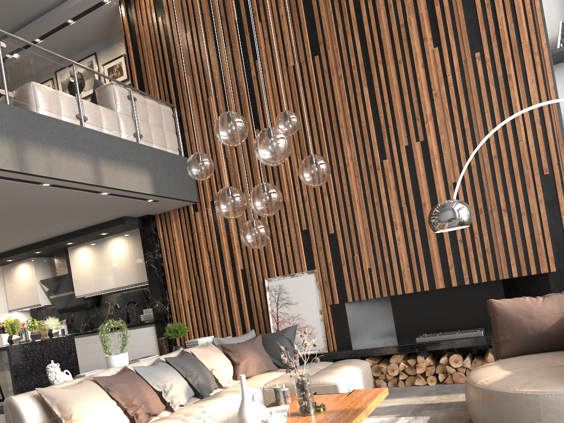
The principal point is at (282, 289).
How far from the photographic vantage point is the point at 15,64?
4416 mm

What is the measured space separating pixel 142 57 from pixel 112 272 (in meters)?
3.15

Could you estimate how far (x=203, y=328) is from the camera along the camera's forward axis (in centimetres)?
666

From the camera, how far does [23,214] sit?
18.6 ft

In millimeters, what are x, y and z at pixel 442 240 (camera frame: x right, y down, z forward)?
(1732, -529, 5202)

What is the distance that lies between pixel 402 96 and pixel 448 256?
1.84m

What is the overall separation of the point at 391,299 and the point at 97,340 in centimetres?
448

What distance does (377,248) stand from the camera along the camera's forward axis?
551 centimetres

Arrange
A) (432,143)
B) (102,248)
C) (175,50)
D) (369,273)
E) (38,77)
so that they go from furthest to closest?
(102,248), (175,50), (369,273), (432,143), (38,77)

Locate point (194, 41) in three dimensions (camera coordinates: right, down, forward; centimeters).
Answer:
(-116, -331, 641)

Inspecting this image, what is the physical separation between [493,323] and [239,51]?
4549 millimetres

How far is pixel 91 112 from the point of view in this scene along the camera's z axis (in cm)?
516

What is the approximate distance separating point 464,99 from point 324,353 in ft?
10.3

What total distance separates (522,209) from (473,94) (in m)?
1.29

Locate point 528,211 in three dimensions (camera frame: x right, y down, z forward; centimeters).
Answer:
(247, -79, 483)

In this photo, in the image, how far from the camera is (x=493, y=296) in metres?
5.43

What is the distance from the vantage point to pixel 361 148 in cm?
552

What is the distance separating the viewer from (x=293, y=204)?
5918 mm

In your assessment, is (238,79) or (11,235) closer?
(238,79)

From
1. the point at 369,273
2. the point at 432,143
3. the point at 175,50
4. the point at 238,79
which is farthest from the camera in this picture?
the point at 175,50

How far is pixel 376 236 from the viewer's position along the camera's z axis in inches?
217

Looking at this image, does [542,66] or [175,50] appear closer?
[542,66]

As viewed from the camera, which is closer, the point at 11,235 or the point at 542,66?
the point at 542,66
